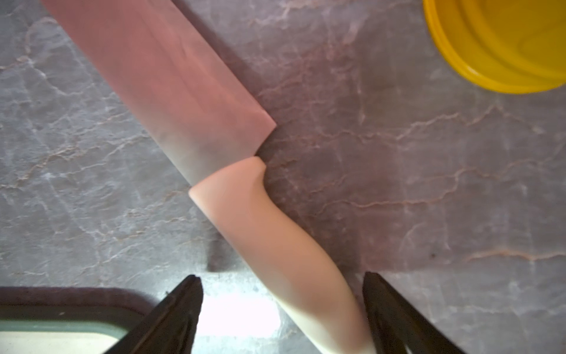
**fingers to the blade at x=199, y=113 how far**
Approximately 0.09 metres.

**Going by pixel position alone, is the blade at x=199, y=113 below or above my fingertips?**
Above.

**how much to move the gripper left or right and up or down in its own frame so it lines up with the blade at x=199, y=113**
Left: 0.04 metres, then up: 0.07 metres.

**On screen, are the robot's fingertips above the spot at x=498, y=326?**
Yes.

